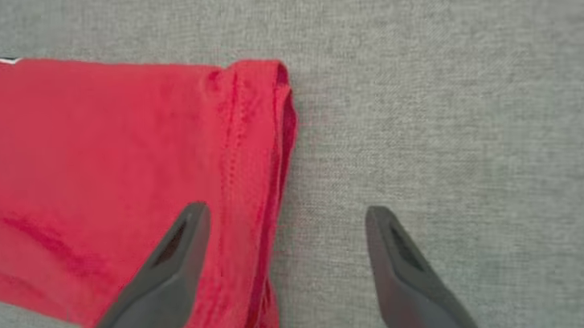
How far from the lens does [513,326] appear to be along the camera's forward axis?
0.127 m

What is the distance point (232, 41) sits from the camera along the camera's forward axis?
0.162m

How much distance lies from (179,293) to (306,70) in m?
0.099

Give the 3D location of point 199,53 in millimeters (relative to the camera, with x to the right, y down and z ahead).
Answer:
(-39, -47, 166)

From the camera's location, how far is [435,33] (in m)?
0.140

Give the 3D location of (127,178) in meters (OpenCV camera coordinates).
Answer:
(-0.071, 0.006, 0.165)

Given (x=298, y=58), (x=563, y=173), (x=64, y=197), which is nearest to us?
(x=563, y=173)

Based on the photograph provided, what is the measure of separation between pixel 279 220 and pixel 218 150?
0.038m

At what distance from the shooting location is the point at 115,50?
0.181 metres

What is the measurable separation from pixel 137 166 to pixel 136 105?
2.5cm

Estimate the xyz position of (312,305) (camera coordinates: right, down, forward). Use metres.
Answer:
(0.008, 0.053, 0.147)

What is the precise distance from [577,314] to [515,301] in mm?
17

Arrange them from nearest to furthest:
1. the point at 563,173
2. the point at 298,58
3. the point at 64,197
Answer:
the point at 563,173
the point at 298,58
the point at 64,197

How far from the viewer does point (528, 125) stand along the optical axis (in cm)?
13.0

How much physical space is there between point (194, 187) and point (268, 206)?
0.036m

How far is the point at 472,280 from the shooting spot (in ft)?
0.431

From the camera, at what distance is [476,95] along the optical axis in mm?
135

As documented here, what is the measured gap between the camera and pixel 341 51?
14.9cm

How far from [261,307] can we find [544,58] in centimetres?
12.6

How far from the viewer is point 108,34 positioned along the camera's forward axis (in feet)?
0.600

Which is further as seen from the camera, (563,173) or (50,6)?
(50,6)

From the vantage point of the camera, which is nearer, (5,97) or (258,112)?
(258,112)

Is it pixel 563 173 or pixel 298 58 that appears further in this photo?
pixel 298 58
